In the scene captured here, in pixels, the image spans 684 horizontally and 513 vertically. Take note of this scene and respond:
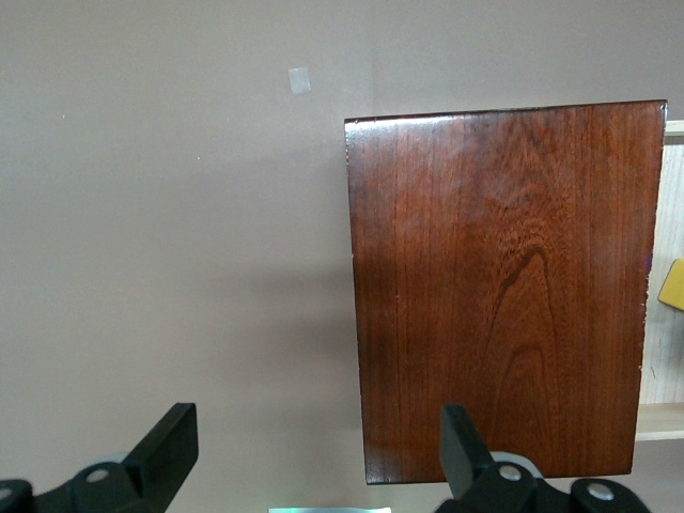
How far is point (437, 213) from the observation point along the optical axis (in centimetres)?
34.6

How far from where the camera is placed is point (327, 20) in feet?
1.666

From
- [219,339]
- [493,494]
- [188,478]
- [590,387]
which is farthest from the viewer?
[188,478]

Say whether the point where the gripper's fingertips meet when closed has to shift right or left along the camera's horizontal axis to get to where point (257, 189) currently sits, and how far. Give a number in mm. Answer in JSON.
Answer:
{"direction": "left", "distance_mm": 108}

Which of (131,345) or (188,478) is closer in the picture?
(131,345)

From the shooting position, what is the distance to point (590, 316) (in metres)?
0.362

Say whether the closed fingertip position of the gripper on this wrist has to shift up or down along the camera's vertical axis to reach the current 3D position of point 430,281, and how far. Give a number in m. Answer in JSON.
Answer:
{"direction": "up", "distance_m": 0.045}

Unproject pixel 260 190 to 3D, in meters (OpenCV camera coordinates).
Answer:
(-0.114, -0.094, 0.553)

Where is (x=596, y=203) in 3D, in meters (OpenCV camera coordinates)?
(0.209, -0.048, 0.341)

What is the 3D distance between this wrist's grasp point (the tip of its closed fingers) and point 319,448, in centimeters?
51.6

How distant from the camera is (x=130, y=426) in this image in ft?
2.062

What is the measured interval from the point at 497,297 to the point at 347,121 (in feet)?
0.645

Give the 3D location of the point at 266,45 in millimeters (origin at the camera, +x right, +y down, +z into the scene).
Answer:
(-99, -270, 515)

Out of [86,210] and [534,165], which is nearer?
[534,165]

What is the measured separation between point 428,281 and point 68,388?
58.0cm

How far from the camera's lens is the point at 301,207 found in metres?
0.556

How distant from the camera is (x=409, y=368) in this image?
14.79 inches

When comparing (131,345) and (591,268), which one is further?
(131,345)

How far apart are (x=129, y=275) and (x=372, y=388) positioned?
1.302ft

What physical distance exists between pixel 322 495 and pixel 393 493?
11.2 centimetres

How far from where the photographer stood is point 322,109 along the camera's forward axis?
0.530 metres

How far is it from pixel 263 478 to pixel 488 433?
15.97 inches

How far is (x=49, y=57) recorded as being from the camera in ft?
1.718

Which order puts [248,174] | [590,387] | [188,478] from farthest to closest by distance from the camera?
[188,478]
[248,174]
[590,387]

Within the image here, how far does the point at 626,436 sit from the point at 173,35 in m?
0.668

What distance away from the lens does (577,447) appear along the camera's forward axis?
0.389 m

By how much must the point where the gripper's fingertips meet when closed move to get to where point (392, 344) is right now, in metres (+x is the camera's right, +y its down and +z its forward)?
(0.053, 0.012, 0.207)
